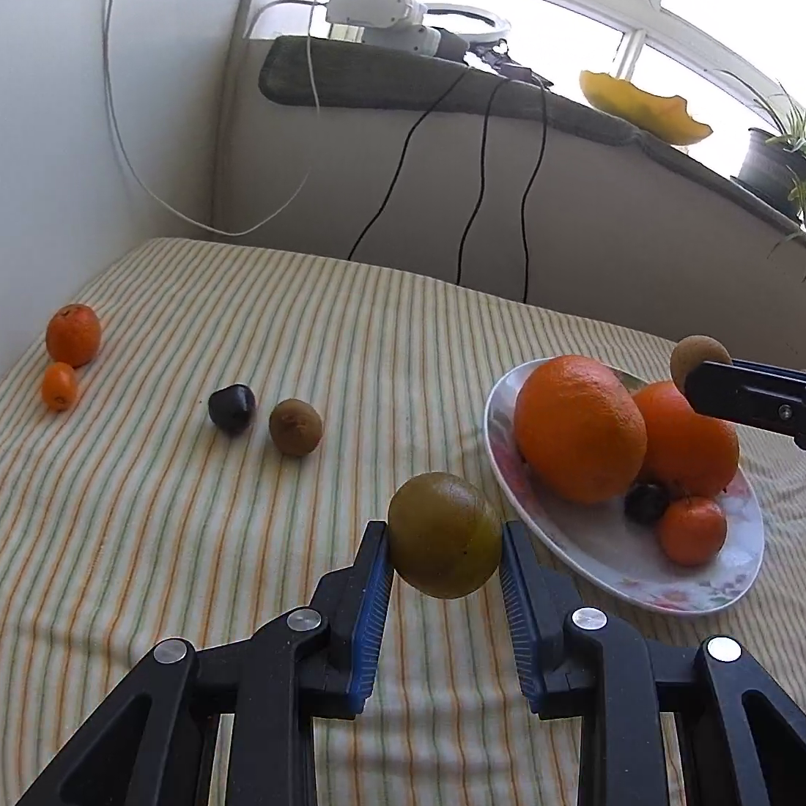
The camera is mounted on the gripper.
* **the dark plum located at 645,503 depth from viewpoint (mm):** 222
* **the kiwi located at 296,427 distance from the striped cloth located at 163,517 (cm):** 7
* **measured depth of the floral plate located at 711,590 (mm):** 178
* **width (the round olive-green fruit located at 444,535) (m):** 0.03
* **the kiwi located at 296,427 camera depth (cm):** 20
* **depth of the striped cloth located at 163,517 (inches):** 6
